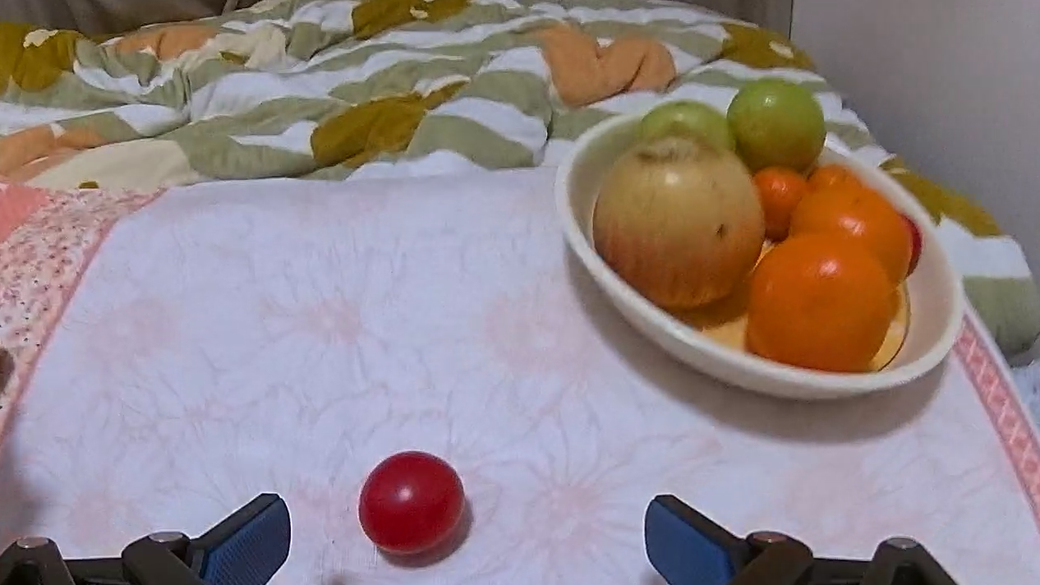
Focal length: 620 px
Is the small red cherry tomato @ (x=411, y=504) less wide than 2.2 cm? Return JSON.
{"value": false}
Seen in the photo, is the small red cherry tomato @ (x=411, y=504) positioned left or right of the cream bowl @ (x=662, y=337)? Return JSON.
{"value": "left"}
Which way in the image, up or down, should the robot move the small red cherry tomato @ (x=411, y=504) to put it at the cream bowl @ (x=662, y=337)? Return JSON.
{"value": "up"}
